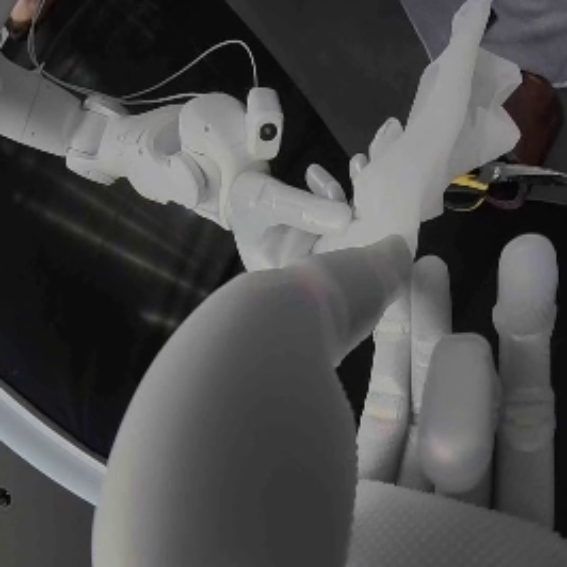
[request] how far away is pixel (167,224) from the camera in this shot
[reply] Approximately 99.1 cm.
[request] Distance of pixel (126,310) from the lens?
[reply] Roughly 102.7 cm.
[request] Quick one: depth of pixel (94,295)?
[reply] I'd estimate 99.1 cm.
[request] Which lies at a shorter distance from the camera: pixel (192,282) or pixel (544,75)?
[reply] That would be pixel (544,75).
